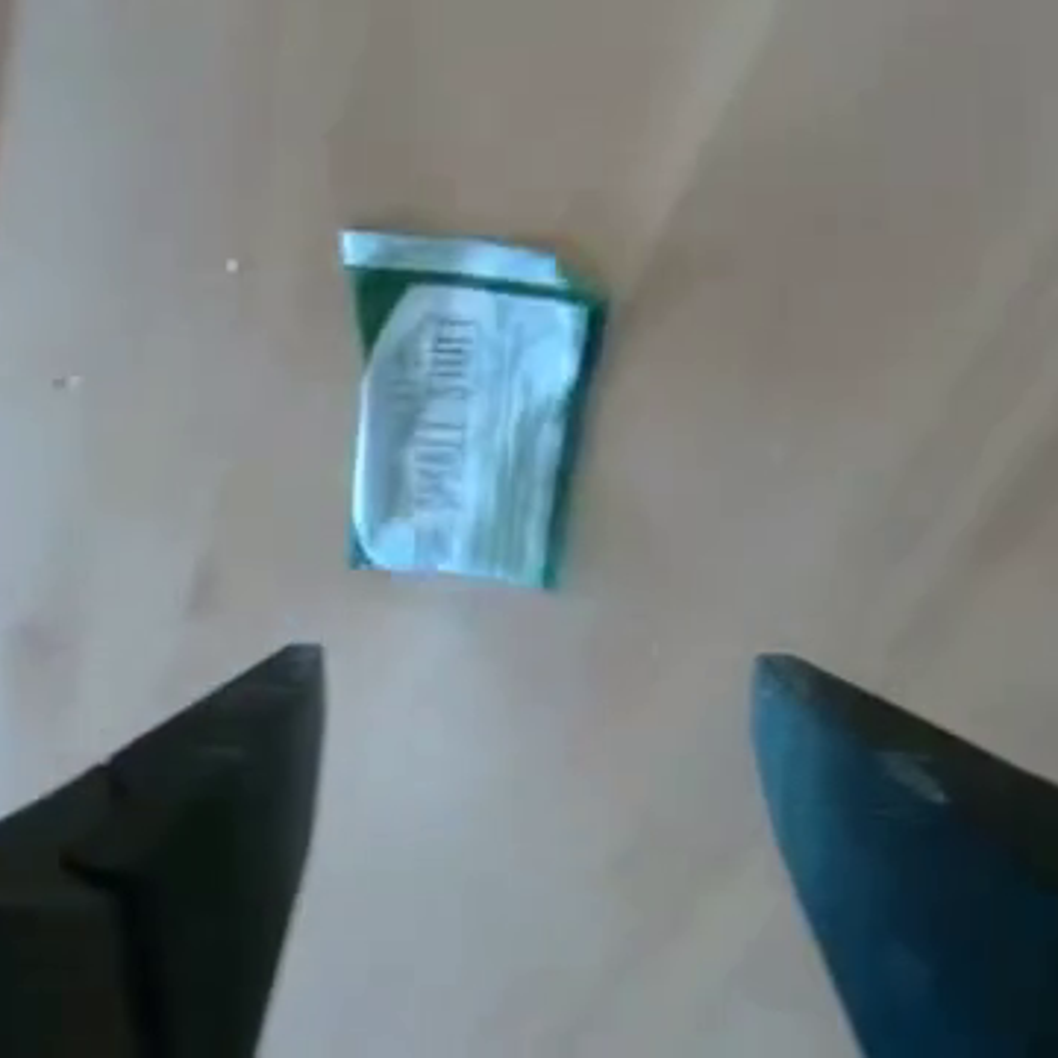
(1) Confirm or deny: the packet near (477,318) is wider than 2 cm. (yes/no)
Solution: yes
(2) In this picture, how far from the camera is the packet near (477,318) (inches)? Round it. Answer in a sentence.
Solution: In this image, the depth of the packet near (477,318) is roughly 5 in.
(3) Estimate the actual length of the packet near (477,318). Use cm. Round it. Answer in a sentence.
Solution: A ruler laid along the packet near (477,318) would read about 5 cm.
